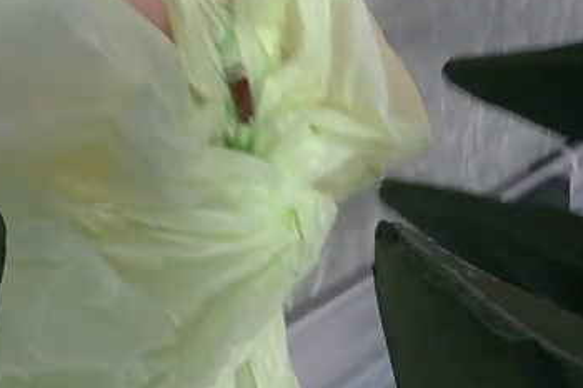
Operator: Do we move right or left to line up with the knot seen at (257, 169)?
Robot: Should be right.
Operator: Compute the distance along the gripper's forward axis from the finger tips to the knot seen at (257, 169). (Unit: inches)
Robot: Around 2.5 inches to go.
